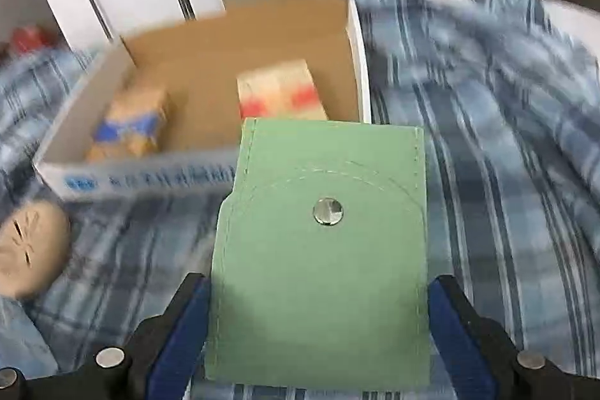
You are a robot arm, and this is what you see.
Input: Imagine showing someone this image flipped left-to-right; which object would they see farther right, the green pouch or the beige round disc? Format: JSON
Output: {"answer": "the beige round disc"}
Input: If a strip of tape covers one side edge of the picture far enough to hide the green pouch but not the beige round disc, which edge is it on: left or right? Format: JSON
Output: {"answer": "right"}
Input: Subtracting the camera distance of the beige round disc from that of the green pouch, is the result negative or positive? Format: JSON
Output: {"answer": "negative"}
